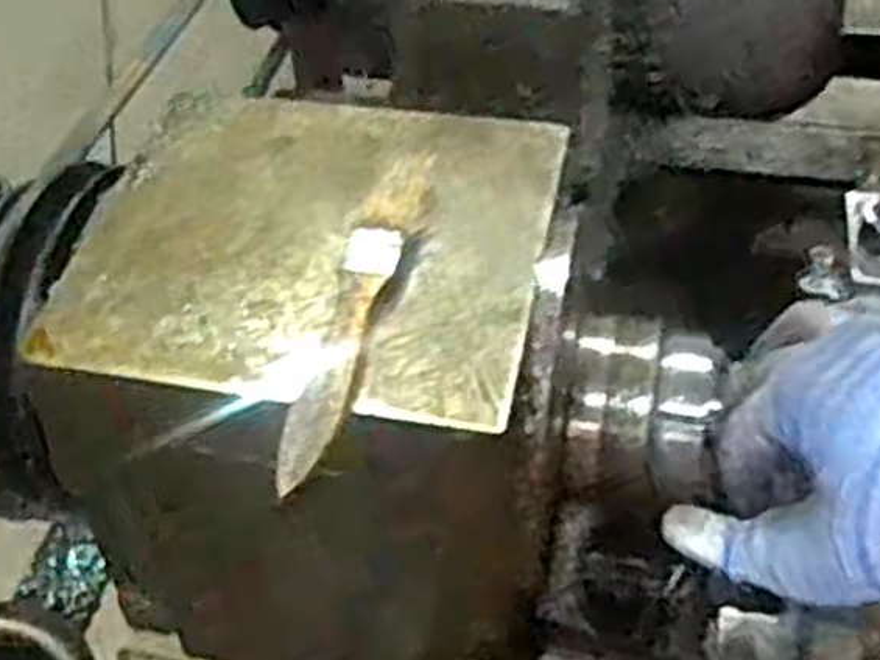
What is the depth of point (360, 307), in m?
0.409
